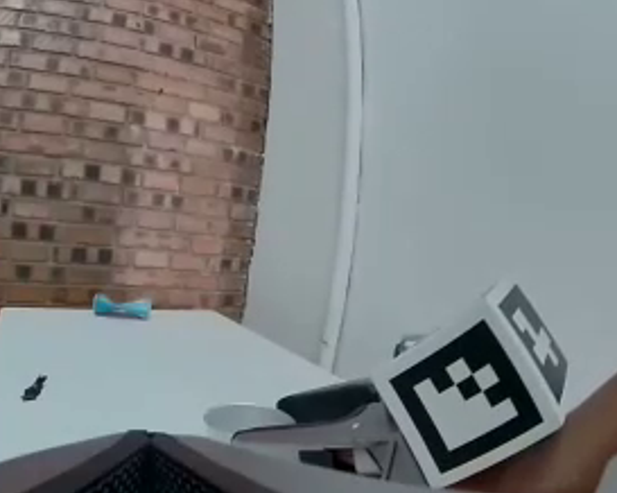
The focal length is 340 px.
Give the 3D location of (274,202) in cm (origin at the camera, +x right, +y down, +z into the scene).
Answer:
(-10.4, -14.2, 112.3)

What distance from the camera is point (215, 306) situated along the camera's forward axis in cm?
110.6

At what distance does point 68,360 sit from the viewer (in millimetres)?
421

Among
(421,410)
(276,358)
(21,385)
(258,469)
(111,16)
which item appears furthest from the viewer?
(111,16)

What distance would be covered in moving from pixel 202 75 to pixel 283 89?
27.0 centimetres

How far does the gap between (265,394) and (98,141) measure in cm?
77.9

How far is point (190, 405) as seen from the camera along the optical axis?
412mm

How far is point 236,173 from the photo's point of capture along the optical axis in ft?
3.642

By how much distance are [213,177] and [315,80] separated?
0.426 metres

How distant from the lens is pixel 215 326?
81.4 centimetres

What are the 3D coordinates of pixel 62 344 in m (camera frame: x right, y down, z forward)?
(-0.408, 0.175, 0.464)

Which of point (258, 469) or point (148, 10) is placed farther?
point (148, 10)

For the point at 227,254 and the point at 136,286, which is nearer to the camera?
the point at 136,286

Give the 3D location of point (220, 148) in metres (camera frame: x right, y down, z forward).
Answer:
(-0.263, -0.319, 1.062)

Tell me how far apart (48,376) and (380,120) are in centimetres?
87.5

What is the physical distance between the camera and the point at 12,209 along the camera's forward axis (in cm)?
64.1

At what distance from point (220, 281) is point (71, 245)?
0.501 meters

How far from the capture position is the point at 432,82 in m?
0.767

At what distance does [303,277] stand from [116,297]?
0.548 m

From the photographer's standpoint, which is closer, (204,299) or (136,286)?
(136,286)

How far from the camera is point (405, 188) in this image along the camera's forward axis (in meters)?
0.810

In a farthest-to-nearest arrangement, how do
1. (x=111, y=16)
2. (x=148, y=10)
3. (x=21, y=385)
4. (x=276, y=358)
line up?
(x=148, y=10), (x=111, y=16), (x=276, y=358), (x=21, y=385)

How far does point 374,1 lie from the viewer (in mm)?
867
